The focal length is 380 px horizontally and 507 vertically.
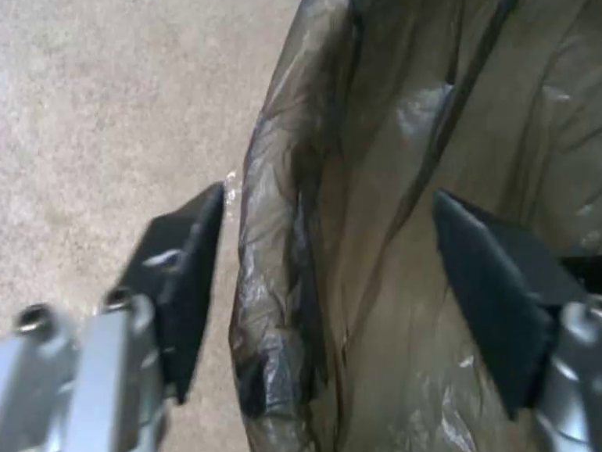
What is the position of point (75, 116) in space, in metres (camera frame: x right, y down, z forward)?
(-0.225, -0.082, 0.369)

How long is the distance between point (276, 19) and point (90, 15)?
215mm

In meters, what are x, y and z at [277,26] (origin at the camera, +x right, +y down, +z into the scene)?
(-0.029, -0.180, 0.458)

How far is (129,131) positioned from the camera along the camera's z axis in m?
0.37

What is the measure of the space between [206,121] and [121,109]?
86 millimetres

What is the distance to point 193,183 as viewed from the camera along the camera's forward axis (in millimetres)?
361

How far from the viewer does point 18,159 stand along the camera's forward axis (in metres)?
0.34

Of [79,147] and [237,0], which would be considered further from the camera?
[237,0]

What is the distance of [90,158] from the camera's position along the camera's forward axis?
13.89 inches

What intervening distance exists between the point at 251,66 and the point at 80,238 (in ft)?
0.74

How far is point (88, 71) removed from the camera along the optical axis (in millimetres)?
392

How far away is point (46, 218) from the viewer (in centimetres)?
32.5

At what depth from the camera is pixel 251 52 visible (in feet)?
1.44

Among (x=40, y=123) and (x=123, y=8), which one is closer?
(x=40, y=123)

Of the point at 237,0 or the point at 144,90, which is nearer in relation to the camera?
the point at 144,90

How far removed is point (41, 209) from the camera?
12.87 inches

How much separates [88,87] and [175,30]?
0.11m
